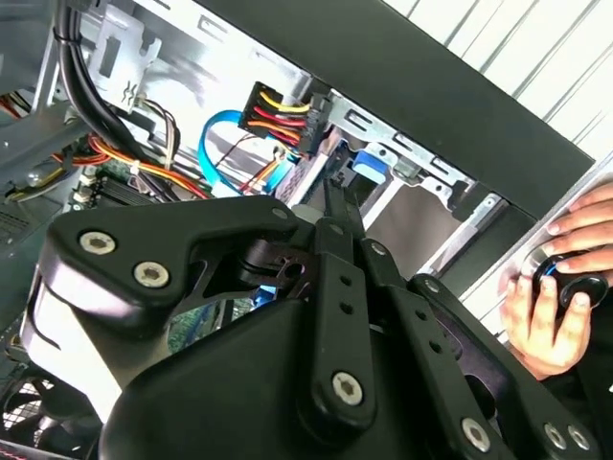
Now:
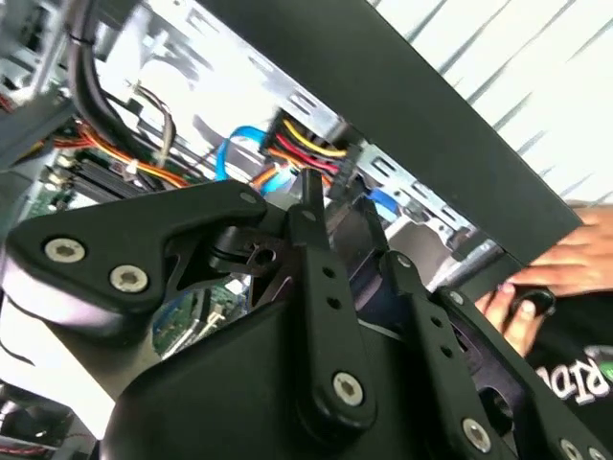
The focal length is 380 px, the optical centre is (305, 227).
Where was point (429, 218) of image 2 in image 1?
[424, 179]
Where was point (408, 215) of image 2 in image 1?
[401, 178]
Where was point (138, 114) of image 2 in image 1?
[150, 130]
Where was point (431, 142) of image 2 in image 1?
[402, 86]
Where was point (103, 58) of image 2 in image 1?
[106, 74]
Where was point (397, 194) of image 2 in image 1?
[382, 153]
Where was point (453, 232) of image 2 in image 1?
[452, 190]
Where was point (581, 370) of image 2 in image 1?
out of view
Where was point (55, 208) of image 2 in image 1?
hidden
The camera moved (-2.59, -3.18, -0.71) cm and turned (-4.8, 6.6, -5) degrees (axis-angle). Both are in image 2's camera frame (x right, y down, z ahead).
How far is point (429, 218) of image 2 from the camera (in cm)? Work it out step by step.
In image 1: (424, 179)
Lens distortion: small
Corrected for the turn = (424, 179) rotated by (4.8, -6.6, 5) degrees = (384, 157)
Disparity in y = 157 - 218 = -61 px
Pixels from centre = 157 - 227 = -70 px
Depth = (focal length * move down - pixels from centre * move ahead) / disparity = (380 * (-3.18) - (-70) * (-0.71)) / (-61) = (-1208.4 - 49.7) / (-61) = -1258.1 / (-61) = 20.6 cm
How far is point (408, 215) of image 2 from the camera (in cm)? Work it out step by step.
In image 1: (401, 178)
Lens distortion: small
Corrected for the turn = (401, 178) rotated by (4.8, -6.6, 5) degrees = (362, 153)
Disparity in y = 153 - 215 = -62 px
Pixels from centre = 153 - 227 = -74 px
Depth = (focal length * move down - pixels from centre * move ahead) / disparity = (380 * (-3.18) - (-74) * (-0.71)) / (-62) = (-1208.4 - 52.54) / (-62) = -1260.94 / (-62) = 20.3 cm
